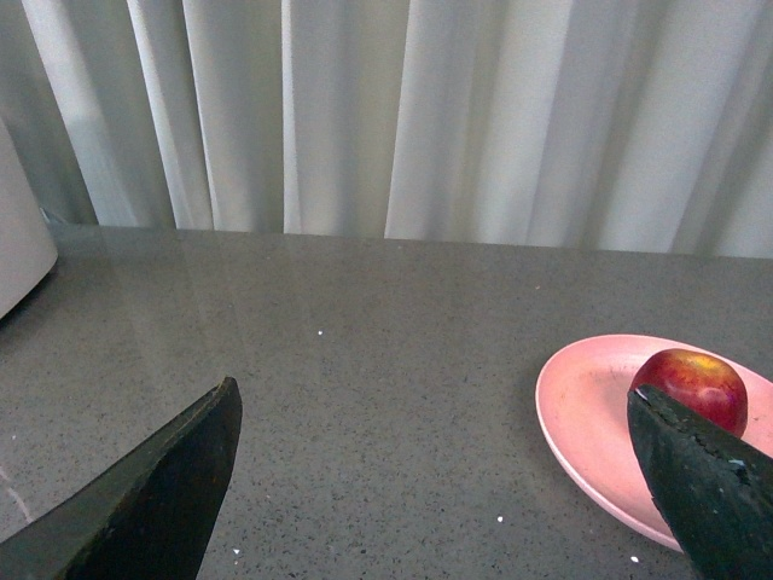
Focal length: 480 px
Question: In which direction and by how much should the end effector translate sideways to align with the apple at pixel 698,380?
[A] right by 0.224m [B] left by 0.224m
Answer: A

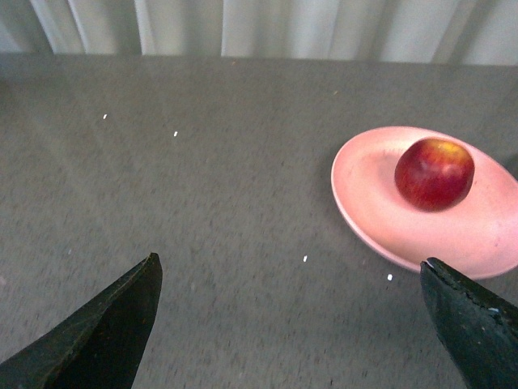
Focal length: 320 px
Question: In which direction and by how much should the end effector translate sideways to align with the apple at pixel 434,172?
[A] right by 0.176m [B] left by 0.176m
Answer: A

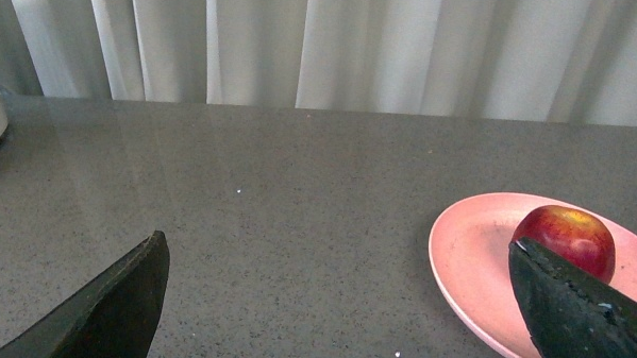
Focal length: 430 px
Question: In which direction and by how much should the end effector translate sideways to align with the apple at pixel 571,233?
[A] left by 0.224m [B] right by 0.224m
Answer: B

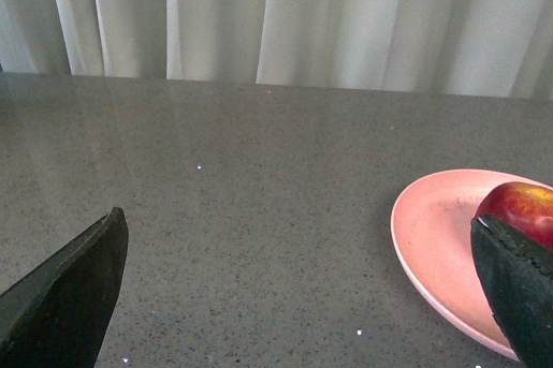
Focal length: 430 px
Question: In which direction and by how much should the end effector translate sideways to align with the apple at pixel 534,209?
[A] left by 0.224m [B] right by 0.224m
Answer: B

